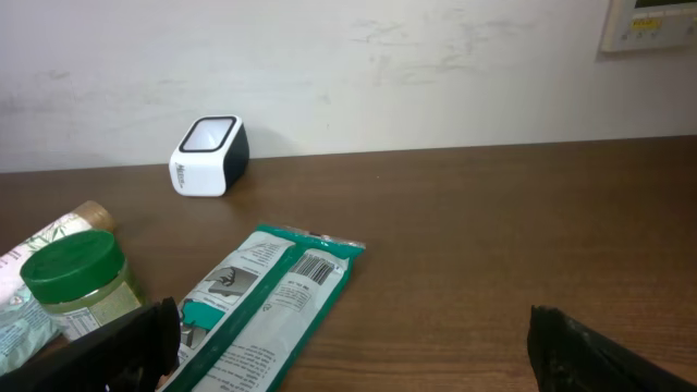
- How far do the arm's fingertips sit from the green jar? Use inches. Return JSON.
- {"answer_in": 10.5}
- fingers to the green packet how far
Use inches. Return JSON.
- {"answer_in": 9.5}
